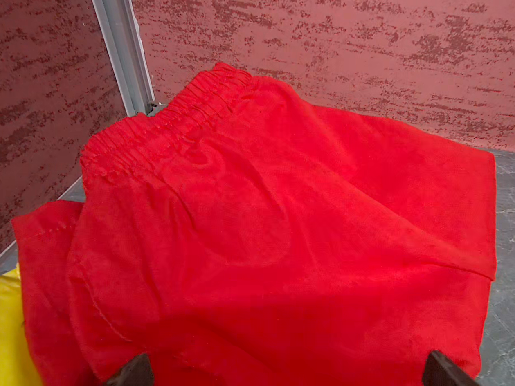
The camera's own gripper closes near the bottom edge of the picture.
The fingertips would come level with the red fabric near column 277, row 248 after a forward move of 93 mm.
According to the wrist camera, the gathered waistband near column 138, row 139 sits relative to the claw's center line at 41 mm up.
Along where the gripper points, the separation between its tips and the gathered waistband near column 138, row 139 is 139 mm.
